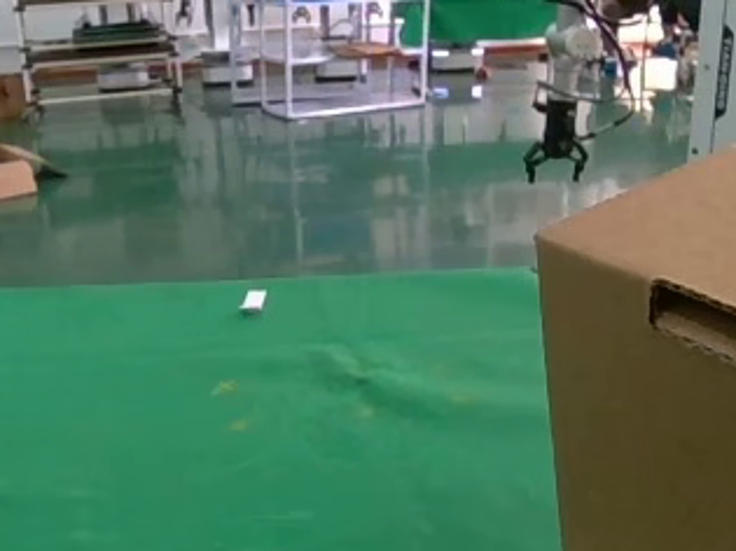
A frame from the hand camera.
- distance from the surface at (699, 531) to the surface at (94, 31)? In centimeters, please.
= 544.7
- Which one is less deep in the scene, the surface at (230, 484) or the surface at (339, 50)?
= surface at (230, 484)
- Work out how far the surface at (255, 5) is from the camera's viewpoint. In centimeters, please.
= 517.3
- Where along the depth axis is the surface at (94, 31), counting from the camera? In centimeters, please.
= 522.8
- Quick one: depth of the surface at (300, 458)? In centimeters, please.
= 62.1
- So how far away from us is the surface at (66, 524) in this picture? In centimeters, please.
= 55.1
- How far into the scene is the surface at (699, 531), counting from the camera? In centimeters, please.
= 27.1
